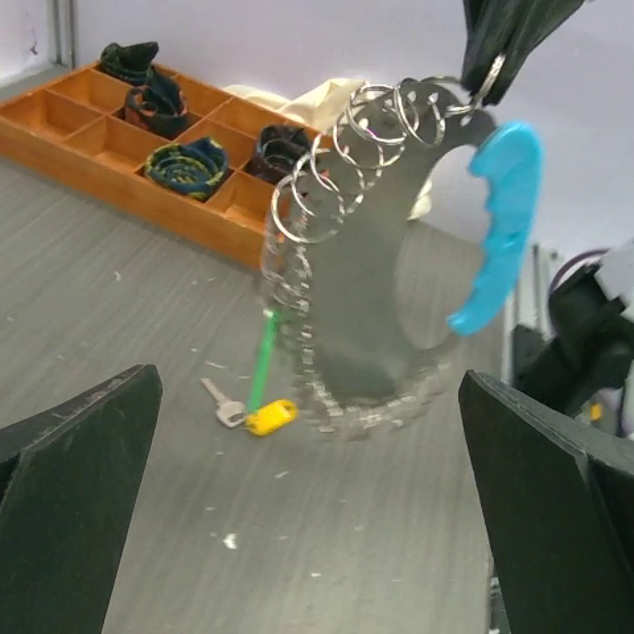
[INFO] the light-blue curved handle located at (510, 157) forward separation from the jaw tips along the tool axis: 9.2 centimetres
[INFO] the light-blue curved handle located at (510, 157) left-right relation to gripper: right
